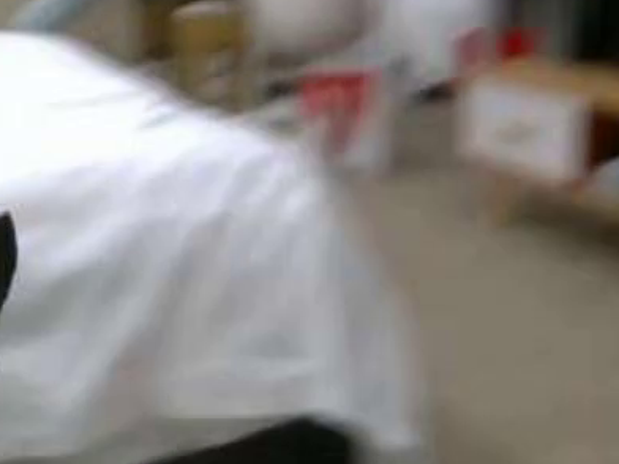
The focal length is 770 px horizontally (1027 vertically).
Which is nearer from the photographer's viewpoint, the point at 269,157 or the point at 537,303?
the point at 269,157

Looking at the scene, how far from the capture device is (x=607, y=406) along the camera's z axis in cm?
157.6

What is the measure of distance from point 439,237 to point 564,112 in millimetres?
476

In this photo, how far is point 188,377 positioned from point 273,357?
85 mm

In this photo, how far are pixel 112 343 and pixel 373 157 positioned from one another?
2.36 metres

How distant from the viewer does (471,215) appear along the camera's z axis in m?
2.60

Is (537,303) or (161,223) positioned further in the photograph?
(537,303)

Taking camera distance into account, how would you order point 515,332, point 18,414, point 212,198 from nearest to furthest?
point 18,414, point 212,198, point 515,332

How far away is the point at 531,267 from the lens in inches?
87.11

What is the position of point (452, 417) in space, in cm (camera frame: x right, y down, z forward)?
(28.4, 27.7, 154.1)

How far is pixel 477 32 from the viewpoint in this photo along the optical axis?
391.1cm

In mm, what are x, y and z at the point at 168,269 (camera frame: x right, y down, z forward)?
(-131, 25, 701)

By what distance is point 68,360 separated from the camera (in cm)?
65.6

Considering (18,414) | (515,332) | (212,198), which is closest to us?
(18,414)

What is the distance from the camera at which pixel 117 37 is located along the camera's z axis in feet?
12.24

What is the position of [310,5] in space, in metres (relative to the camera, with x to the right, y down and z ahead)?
(0.001, -0.707, 3.181)

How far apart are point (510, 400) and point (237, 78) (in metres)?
3.15

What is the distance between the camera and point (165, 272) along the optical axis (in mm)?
700

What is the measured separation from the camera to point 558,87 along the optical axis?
2.21m

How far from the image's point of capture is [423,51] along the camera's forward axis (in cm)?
432.6

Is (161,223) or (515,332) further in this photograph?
(515,332)

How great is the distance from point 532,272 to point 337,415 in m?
1.53

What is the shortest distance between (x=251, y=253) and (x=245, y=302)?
0.04 metres
